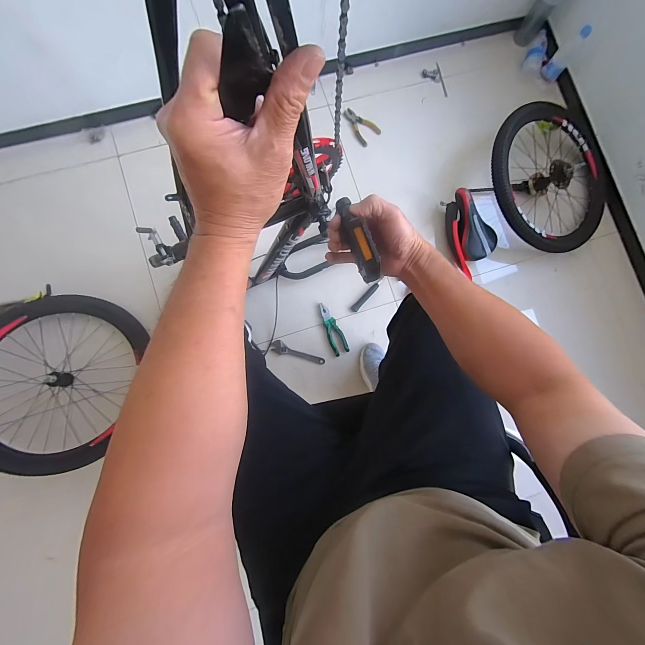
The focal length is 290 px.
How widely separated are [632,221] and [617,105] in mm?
402

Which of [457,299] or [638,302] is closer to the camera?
[457,299]

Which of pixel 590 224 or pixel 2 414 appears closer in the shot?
pixel 2 414

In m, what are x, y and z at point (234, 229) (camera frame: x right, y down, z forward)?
(-0.067, -0.070, 0.217)

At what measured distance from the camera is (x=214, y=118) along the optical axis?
17.6 centimetres

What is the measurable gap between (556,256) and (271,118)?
1335 mm

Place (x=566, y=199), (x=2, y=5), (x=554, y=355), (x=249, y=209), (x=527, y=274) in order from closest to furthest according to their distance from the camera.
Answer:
1. (x=249, y=209)
2. (x=554, y=355)
3. (x=2, y=5)
4. (x=566, y=199)
5. (x=527, y=274)

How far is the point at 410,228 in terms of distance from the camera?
384 millimetres

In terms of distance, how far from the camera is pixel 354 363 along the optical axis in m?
0.994

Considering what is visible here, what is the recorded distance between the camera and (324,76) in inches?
42.10

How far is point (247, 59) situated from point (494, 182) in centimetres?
103.7

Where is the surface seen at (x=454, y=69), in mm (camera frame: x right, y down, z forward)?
(499, -957, 1091)

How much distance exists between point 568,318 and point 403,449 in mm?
1188

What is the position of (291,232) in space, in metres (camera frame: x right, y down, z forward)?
(-0.071, -0.203, 0.649)

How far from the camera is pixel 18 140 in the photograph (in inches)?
37.93

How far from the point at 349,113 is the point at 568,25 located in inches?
31.06

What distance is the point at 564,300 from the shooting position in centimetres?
116.0

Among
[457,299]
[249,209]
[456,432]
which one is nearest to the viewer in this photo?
[249,209]

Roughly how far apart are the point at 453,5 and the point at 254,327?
1228mm

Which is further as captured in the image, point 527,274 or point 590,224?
point 527,274

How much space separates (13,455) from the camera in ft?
2.676

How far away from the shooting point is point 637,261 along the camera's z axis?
1.082 metres

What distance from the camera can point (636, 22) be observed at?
0.834 m
